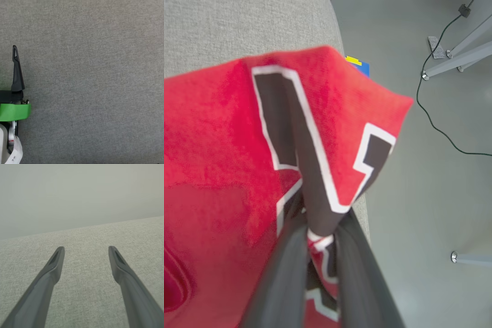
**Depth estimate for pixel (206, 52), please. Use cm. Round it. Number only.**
16

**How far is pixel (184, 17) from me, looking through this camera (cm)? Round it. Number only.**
16

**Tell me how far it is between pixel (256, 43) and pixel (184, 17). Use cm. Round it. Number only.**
5

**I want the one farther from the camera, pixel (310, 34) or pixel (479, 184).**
pixel (479, 184)

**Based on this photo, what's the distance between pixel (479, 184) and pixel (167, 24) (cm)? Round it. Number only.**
123

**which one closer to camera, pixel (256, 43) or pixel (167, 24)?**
pixel (167, 24)

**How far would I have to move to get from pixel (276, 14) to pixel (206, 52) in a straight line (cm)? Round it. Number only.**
8

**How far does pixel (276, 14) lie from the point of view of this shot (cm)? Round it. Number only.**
20

